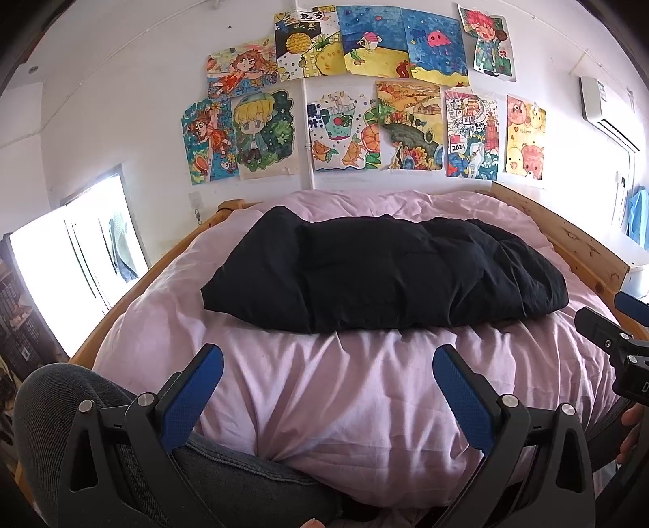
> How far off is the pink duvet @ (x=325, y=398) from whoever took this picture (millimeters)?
Its depth is about 215 millimeters.
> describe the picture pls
A wide-angle view of a bedroom shows a dark puffy item laid across pink bedding, with colourful drawings taped to the wall behind and gripper jaws in the foreground.
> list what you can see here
Colourful drawings on a white wall, a bed with pink bedding, a black padded item, a bright window, a wall-mounted air conditioner, a person's leg and gripper jaws with blue pads.
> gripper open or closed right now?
The gripper jaws are open.
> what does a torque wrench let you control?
How tightly a fastener is turned
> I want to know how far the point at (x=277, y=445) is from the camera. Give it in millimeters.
About 193 millimeters.
